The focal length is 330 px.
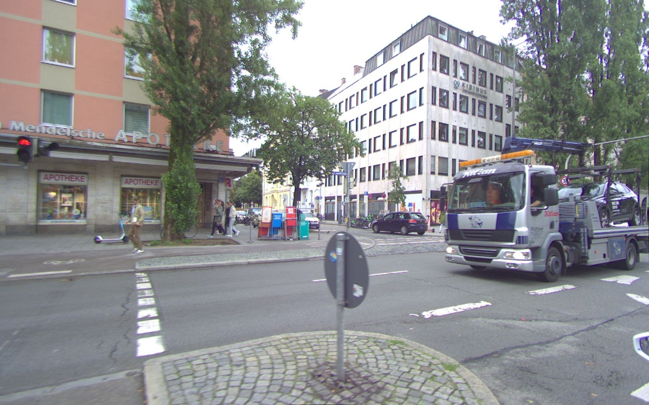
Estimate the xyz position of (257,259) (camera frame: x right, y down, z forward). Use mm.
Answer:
(-2088, 1581, 9984)

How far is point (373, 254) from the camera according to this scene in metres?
11.5

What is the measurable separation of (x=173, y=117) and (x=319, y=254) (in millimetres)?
7466

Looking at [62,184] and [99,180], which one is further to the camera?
[62,184]

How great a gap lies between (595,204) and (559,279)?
269 cm

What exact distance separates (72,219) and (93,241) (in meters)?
5.12

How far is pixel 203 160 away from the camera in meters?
17.9

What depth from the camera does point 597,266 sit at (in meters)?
9.53

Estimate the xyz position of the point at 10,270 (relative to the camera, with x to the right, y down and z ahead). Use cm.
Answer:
(-733, 147, 773)

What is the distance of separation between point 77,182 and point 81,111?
331 centimetres

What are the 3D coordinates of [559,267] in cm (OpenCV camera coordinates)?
(537, 139, 768)

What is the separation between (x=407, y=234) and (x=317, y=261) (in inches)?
427

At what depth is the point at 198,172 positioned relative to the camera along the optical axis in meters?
19.0

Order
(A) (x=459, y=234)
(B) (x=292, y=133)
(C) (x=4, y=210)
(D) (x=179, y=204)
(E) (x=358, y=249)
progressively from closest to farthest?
(A) (x=459, y=234)
(E) (x=358, y=249)
(D) (x=179, y=204)
(C) (x=4, y=210)
(B) (x=292, y=133)

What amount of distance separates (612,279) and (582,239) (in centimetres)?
145

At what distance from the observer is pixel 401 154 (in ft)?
117

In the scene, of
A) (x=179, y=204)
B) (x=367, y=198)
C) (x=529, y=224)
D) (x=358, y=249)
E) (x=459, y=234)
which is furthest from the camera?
(x=367, y=198)

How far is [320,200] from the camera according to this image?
176 feet

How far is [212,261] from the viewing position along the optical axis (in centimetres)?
929

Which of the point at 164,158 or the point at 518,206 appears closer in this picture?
the point at 518,206

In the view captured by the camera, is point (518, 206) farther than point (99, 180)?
No

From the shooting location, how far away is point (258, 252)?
10919 millimetres

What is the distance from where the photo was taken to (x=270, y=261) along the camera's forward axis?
31.9 ft
